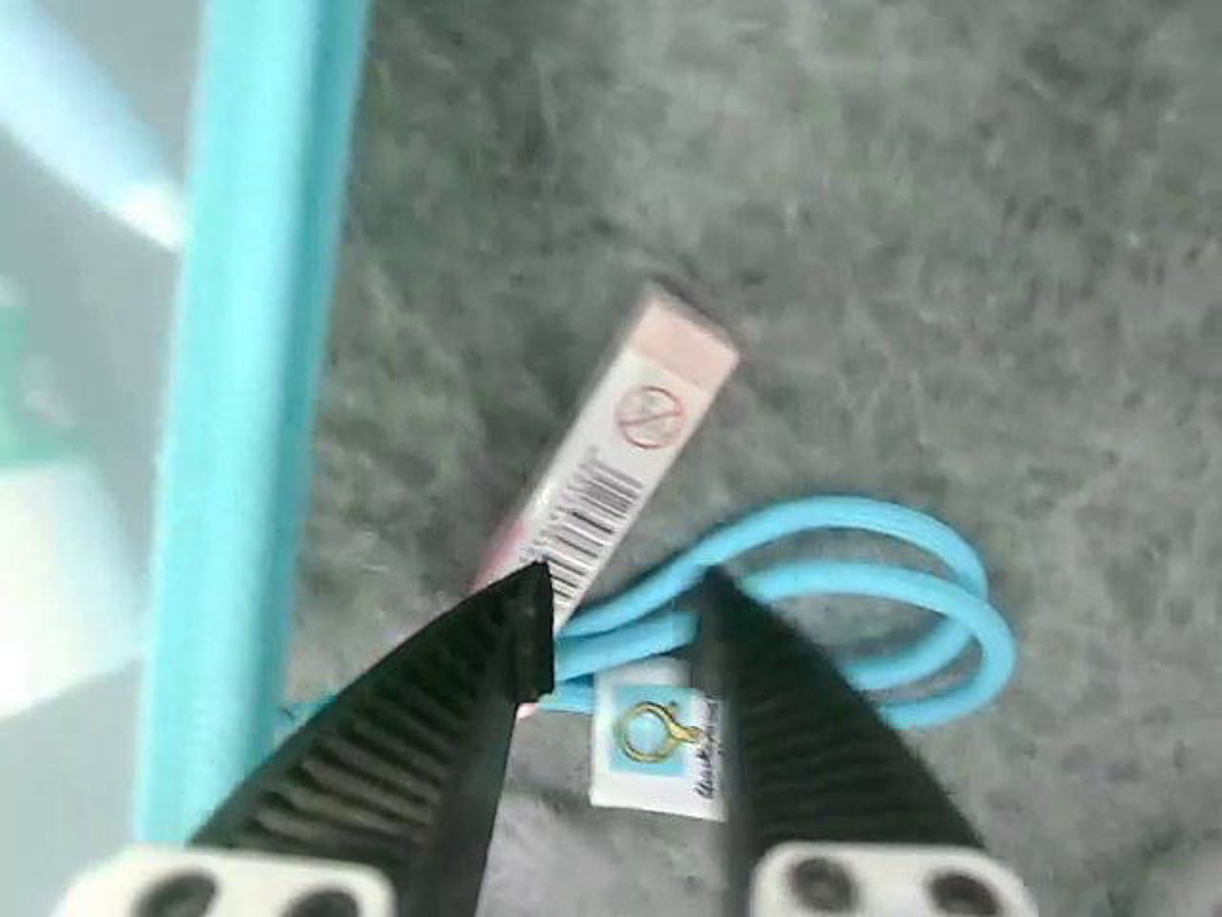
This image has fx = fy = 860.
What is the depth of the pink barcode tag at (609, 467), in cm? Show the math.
True span ≈ 1.9 cm
Endpoints: (562, 438), (651, 493)
Span in the image = sqrt((651 - 562)^2 + (493 - 438)^2) = 105 px
Depth = focal length * true span / span in the image = 860 * 1.9 / 105 = 15.6 cm
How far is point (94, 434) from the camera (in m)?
0.153
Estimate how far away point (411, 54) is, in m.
0.131
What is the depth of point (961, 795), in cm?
17.7
